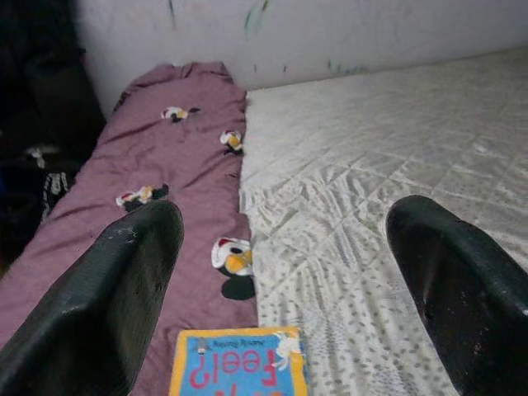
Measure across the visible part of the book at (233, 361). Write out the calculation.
Real span: about 16.6 cm
Edge pixels: (174, 361), (304, 361)
Span in pixels = 304 - 174 = 130 px
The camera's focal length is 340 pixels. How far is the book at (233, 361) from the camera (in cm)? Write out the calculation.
Distance from the camera = focal length * real span / span in pixels = 340 * 16.6 / 130 = 43.4 cm
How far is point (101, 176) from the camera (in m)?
0.89
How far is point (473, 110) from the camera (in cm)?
97.5
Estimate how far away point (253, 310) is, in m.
0.51
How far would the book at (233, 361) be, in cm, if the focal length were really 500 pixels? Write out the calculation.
Distance from the camera = focal length * real span / span in pixels = 500 * 16.6 / 130 = 63.8 cm
